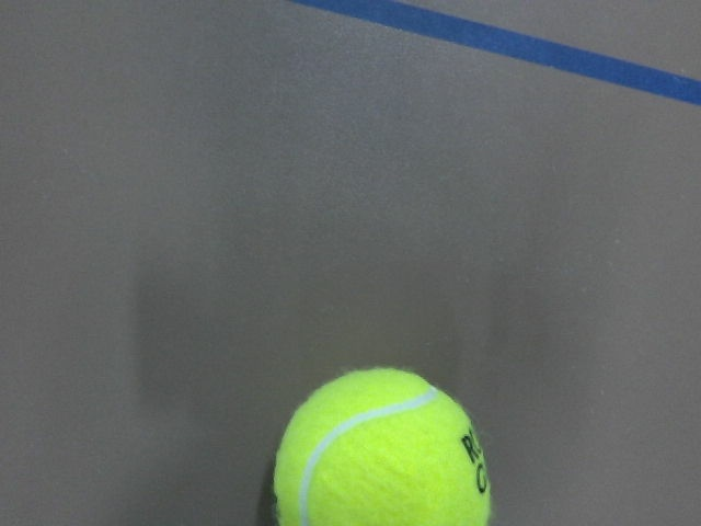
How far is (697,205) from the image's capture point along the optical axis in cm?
21.5

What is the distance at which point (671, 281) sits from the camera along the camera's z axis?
214mm

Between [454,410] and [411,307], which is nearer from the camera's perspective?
[454,410]

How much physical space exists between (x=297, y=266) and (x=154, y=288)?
0.180 ft

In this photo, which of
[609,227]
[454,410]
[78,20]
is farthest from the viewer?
[609,227]

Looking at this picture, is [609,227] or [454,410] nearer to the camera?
[454,410]

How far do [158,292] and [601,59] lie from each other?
202 mm

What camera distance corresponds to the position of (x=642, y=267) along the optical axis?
21.3 cm

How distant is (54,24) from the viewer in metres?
0.188

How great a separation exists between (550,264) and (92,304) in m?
0.182

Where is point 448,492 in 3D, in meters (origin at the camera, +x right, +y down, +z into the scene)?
(0.027, 0.063, 0.138)

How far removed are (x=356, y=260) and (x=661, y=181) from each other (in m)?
0.133

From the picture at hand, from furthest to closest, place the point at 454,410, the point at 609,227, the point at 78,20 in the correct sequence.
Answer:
the point at 609,227, the point at 78,20, the point at 454,410

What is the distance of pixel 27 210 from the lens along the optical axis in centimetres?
18.9

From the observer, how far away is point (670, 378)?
21.5cm

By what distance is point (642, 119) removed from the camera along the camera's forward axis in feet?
0.693

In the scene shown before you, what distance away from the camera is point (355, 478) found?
0.136 meters

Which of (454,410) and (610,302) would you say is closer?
(454,410)

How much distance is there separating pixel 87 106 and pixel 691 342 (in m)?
0.264

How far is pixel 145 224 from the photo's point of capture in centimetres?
19.3

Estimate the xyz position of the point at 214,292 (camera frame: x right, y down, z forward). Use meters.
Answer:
(-0.053, 0.012, 0.196)

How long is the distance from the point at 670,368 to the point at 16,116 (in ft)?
0.921

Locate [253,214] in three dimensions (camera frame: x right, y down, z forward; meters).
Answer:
(-0.038, -0.018, 0.197)
